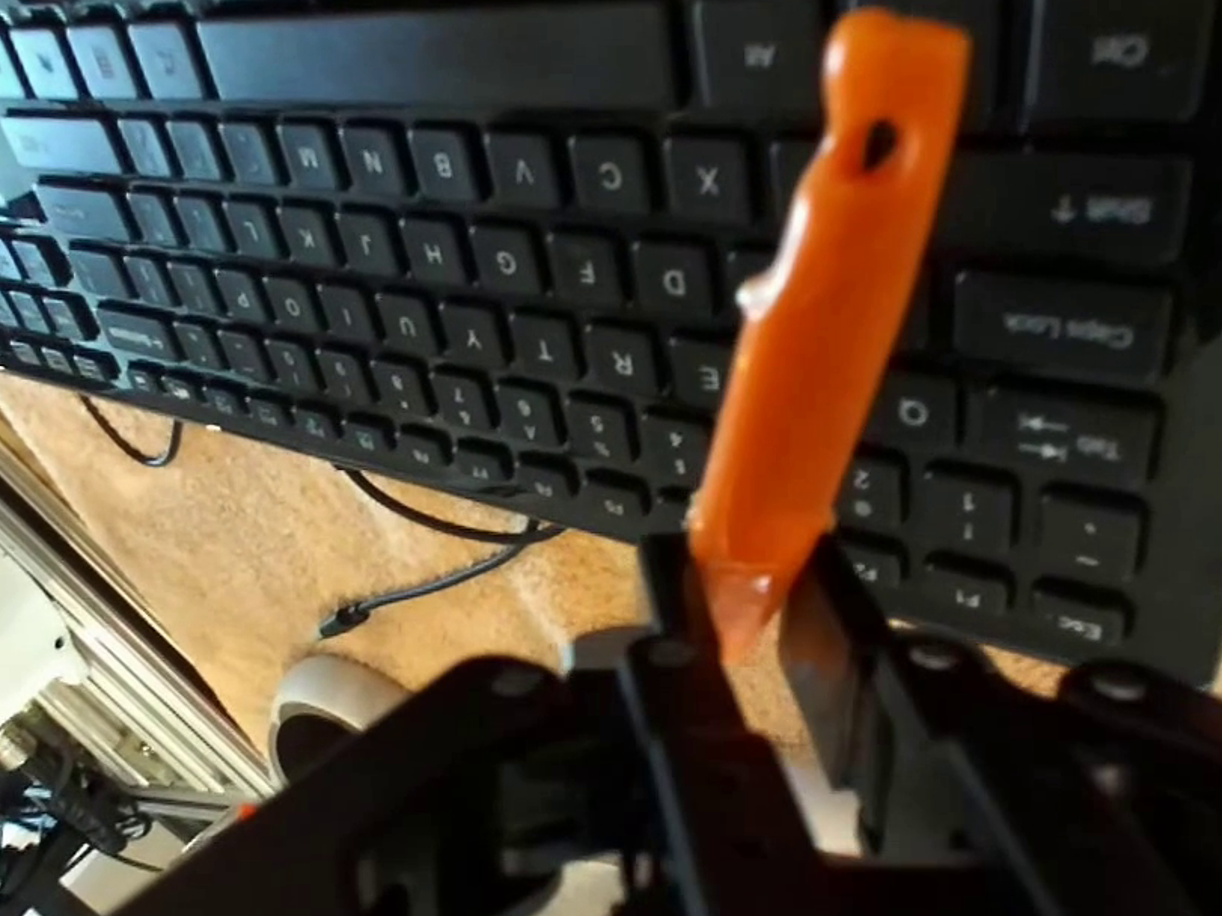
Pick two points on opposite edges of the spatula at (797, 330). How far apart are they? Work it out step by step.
Physical size ≈ 1.8 cm
Opposite edges: (739, 310), (886, 361)
Size in the image = √((886 - 739)² + (361 - 310)²) = 156 px
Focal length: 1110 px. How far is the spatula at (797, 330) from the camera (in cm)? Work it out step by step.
Depth = focal length · physical size / size in the image = 1110 · 1.8 / 156 = 12.8 cm
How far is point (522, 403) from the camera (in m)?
0.238
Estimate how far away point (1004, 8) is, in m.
0.137
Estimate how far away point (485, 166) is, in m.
0.206
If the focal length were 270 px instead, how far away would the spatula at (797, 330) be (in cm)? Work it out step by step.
Depth = focal length · physical size / size in the image = 270 · 1.8 / 156 = 3.1 cm
